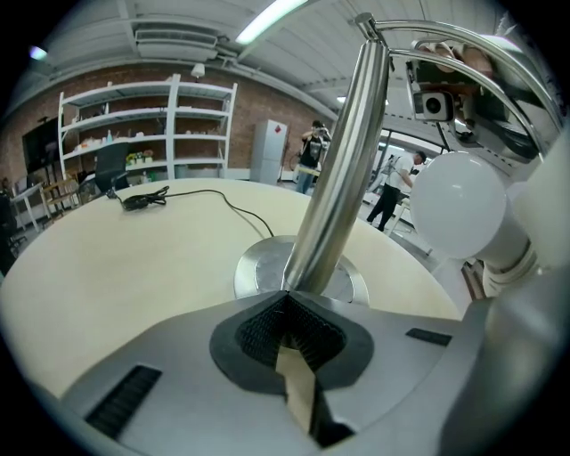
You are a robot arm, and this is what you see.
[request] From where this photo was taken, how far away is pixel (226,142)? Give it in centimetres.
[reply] about 202 cm
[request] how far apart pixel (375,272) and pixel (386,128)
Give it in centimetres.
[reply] about 543 cm
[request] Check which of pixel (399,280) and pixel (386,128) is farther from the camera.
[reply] pixel (386,128)
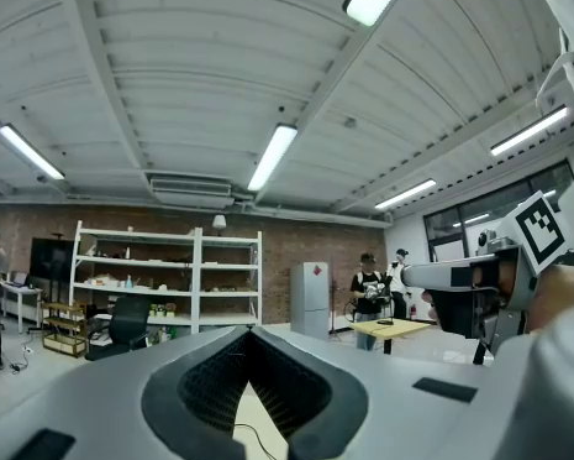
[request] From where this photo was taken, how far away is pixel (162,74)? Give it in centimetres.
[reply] about 108 cm
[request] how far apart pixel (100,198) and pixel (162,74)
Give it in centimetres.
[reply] about 277 cm
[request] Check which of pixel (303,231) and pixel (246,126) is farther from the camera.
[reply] pixel (303,231)
